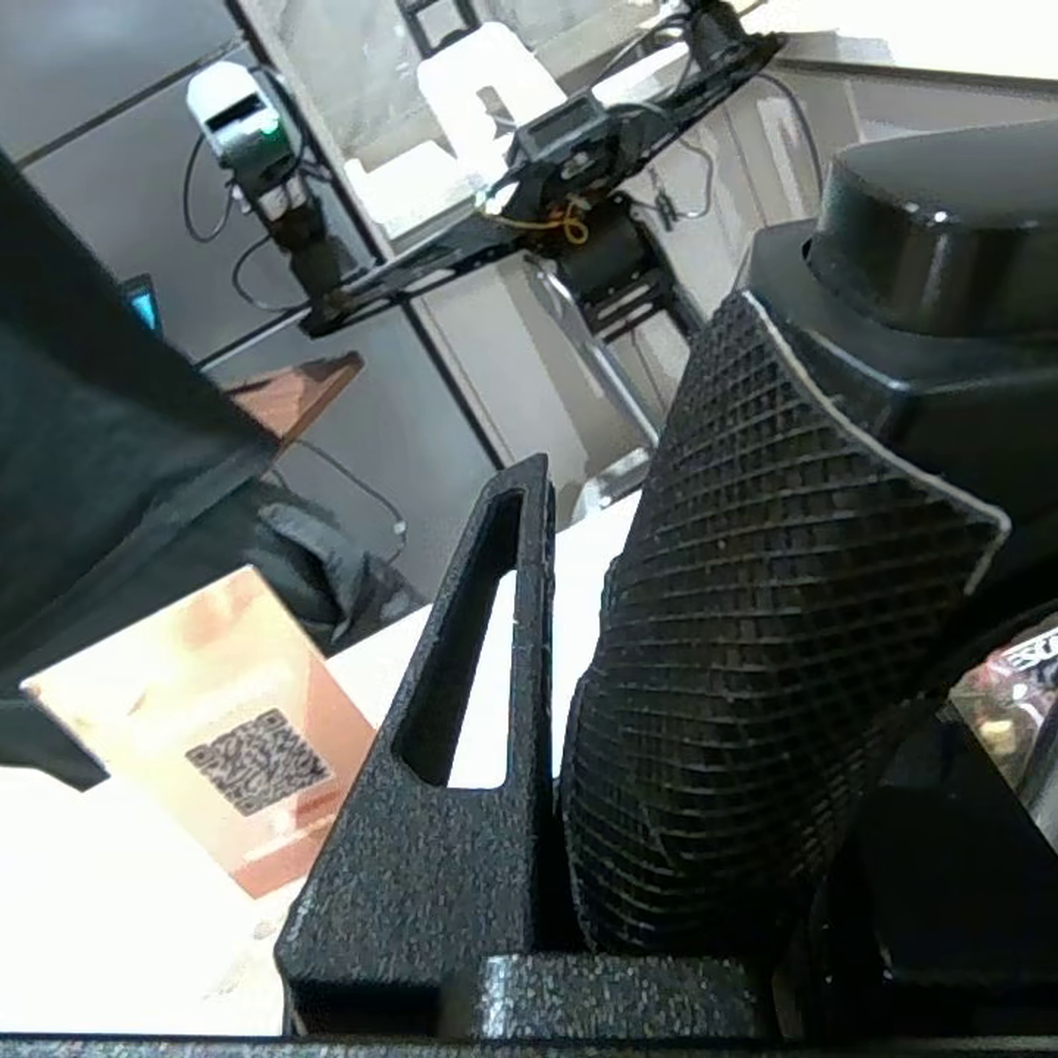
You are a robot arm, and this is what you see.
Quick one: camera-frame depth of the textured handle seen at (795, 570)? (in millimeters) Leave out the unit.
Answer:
54
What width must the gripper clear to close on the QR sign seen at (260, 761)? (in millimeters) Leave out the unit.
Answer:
44
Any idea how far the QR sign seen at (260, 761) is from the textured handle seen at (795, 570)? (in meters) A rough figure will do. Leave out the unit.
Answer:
0.40
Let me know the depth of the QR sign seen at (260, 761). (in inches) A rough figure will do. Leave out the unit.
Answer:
16
